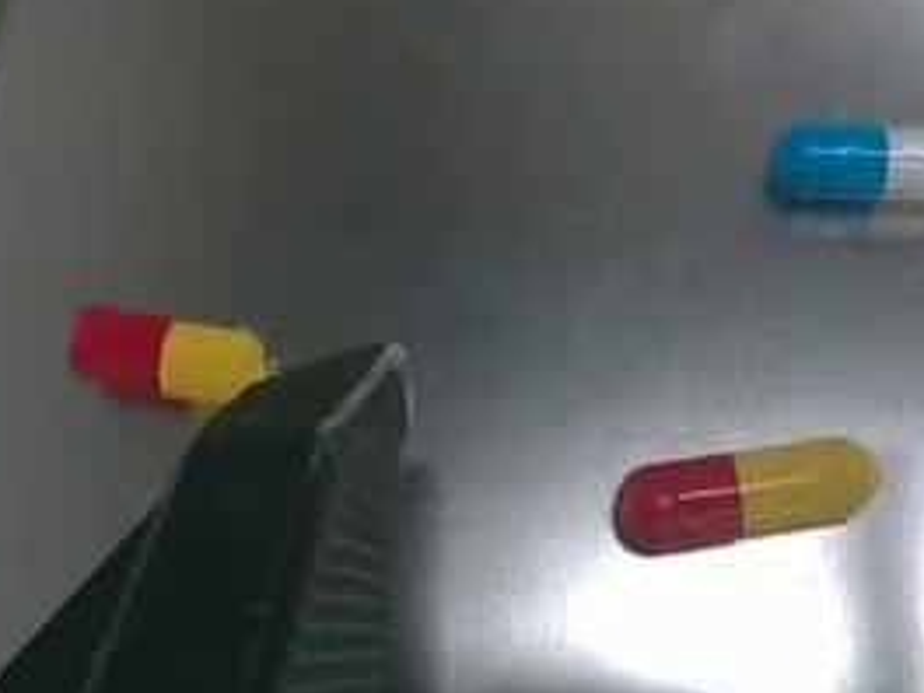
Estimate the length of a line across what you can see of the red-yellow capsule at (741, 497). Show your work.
True size ≈ 2.3 cm
Opposite edges: (615, 515), (879, 479)
Apparent size = √((879 - 615)² + (515 - 479)²) = 266 px
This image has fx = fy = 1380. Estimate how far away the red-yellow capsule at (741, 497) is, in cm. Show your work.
Depth = focal length × true size / apparent size = 1380 × 2.3 / 266 = 11.9 cm
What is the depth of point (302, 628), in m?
0.07
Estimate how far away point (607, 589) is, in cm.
12.1
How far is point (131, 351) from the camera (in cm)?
12.6
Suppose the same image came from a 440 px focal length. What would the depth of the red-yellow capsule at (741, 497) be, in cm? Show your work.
Depth = focal length × true size / apparent size = 440 × 2.3 / 266 = 3.8 cm
